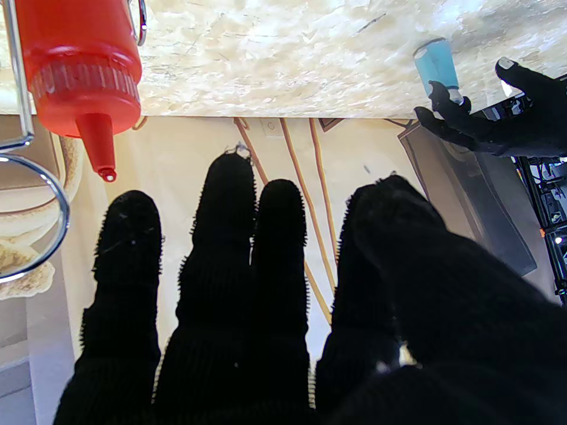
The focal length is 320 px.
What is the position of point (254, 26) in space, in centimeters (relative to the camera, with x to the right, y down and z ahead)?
(-2.8, -17.9, 30.8)

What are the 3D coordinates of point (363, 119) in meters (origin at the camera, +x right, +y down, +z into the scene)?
(0.174, -0.203, 0.708)

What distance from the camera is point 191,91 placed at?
1.315 feet

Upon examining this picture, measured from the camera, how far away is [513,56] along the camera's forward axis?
55.8cm

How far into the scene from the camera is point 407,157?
0.761m

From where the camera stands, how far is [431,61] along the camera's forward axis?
428mm

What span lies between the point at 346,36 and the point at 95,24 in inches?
12.41

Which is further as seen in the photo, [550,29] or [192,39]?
[550,29]

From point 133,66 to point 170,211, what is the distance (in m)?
0.291

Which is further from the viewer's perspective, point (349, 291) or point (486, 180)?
point (486, 180)

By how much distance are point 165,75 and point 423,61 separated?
1.101ft

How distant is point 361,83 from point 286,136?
154mm

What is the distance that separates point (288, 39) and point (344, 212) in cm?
34.5

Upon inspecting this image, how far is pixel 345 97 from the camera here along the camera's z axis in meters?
0.553

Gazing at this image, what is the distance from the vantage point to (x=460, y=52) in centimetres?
48.3

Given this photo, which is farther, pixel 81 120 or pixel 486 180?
pixel 486 180

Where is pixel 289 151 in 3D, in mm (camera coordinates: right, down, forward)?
(10, -109, 580)

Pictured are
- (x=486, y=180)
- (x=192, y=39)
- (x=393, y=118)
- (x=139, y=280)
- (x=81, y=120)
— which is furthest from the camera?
(x=486, y=180)

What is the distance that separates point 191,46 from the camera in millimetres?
314

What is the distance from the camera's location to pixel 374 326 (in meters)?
0.099

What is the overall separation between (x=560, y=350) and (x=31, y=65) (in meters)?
0.163

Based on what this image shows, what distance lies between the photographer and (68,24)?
0.111m

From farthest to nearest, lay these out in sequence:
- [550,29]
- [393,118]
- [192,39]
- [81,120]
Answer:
[393,118] > [550,29] > [192,39] > [81,120]
